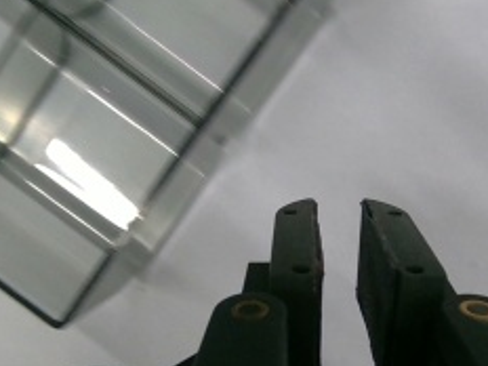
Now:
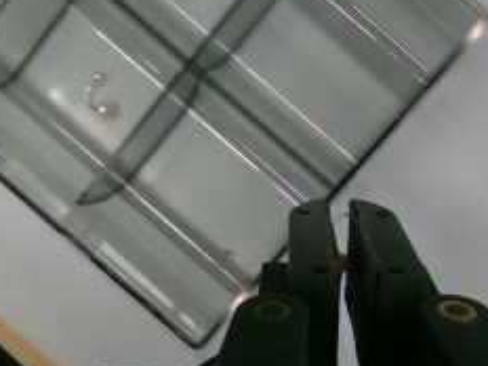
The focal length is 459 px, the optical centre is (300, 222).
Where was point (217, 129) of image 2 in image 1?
[95, 87]
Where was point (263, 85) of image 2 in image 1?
[141, 34]
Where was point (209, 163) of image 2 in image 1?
[89, 126]
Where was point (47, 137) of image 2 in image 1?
out of view
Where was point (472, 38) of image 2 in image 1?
out of view
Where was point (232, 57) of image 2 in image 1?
[104, 6]
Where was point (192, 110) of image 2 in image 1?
[65, 68]
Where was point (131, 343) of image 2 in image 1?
[23, 336]
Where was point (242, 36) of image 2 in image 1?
out of view
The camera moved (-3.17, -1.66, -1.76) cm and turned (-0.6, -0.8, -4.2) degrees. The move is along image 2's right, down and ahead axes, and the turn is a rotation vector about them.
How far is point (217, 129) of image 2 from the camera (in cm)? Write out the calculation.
In image 1: (95, 87)
Lens distortion: small
With the camera's turn undone = (95, 87) rotated by (0.6, 0.8, 4.2) degrees = (113, 68)
Parallax in x = 113 - 217 = -104 px
Pixels from centre = 113 - 300 = -187 px
Depth = (focal length · move right - pixels from centre · move ahead) / parallax = (459 · (-3.17) - (-187) · (-1.76)) / (-104) = (-1455.03 - 329.12) / (-104) = -1784.15 / (-104) = 17.2 cm
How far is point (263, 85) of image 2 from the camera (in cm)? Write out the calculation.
In image 1: (141, 34)
Lens distortion: small
With the camera's turn undone = (141, 34) rotated by (0.6, 0.8, 4.2) degrees = (162, 18)
Parallax in x = 162 - 263 = -101 px
Pixels from centre = 162 - 300 = -138 px
Depth = (focal length · move right - pixels from centre · move ahead) / parallax = (459 · (-3.17) - (-138) · (-1.76)) / (-101) = (-1455.03 - 242.88) / (-101) = -1697.91 / (-101) = 16.8 cm
